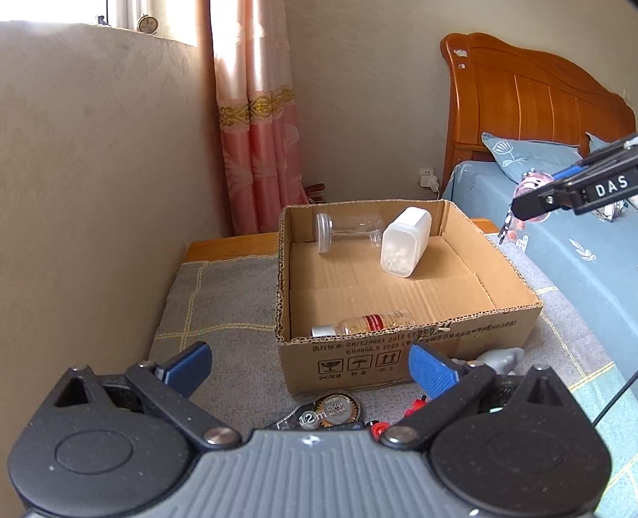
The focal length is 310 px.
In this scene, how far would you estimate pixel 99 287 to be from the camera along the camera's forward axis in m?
0.235

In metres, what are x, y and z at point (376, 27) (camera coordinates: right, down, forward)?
(0.256, -1.016, 1.049)

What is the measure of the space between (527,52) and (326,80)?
1.078 metres

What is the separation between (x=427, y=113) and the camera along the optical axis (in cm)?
128.3

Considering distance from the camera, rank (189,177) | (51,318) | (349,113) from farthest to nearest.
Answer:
(349,113)
(189,177)
(51,318)

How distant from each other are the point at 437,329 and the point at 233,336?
20.7 centimetres

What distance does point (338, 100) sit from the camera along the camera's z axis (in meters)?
1.238

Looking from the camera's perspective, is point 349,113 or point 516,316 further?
point 349,113

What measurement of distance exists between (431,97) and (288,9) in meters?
0.758

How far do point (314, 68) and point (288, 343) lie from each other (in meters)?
1.281

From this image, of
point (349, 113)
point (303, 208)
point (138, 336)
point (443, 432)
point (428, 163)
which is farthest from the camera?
point (428, 163)

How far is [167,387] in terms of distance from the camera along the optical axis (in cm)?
7.6

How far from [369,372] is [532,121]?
1556mm

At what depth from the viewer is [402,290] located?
350 millimetres

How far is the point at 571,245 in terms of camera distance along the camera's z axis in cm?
65.8

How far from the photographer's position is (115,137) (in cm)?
26.5

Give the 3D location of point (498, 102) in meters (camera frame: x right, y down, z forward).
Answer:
(0.824, -0.724, 1.107)

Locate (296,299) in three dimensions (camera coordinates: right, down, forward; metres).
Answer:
(-0.025, 0.045, 0.341)

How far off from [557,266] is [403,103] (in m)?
0.977

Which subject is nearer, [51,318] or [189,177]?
[51,318]

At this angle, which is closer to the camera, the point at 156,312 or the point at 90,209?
the point at 90,209

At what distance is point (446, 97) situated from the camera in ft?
4.054

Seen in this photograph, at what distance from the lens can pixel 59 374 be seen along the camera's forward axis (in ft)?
0.512
